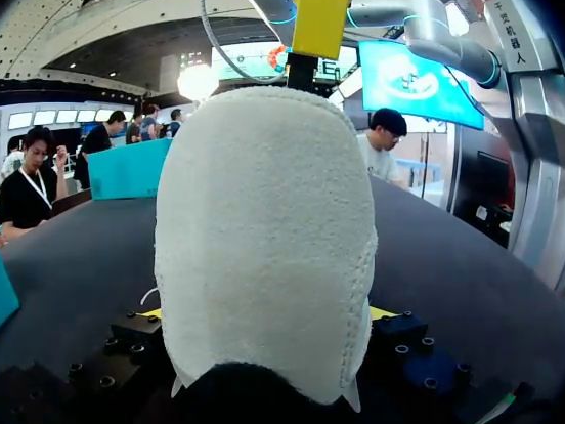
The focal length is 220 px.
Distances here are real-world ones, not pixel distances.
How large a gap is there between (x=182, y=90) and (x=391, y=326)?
218.69 inches

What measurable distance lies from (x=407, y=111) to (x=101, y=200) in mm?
1866

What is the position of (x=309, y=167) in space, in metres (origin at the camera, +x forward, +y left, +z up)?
(0.044, -0.006, 0.009)

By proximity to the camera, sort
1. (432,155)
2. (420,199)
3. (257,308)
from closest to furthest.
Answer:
(257,308) < (420,199) < (432,155)

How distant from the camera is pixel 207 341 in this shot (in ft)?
0.14

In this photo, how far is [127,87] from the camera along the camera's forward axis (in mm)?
4591

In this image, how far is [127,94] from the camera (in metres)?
4.78

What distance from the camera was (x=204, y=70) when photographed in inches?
155.31

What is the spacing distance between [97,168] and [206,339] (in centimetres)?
64.1

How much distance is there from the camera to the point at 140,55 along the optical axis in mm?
4042

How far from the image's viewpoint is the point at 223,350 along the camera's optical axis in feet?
0.14

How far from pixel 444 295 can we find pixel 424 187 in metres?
1.94

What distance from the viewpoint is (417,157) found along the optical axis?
3129mm

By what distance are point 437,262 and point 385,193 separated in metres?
0.37

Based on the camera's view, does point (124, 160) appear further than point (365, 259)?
Yes

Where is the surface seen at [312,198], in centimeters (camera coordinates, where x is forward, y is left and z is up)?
(4.5, -0.6, 0.3)

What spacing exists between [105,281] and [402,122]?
4.766 feet

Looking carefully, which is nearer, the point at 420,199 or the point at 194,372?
the point at 194,372

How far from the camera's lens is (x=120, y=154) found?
42.0 cm

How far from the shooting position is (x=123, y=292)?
143 millimetres

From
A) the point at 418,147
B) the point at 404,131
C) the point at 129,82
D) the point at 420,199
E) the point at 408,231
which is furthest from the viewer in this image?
the point at 129,82

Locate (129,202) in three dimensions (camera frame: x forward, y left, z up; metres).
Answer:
(0.417, 0.358, 0.027)

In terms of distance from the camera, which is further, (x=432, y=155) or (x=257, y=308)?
(x=432, y=155)
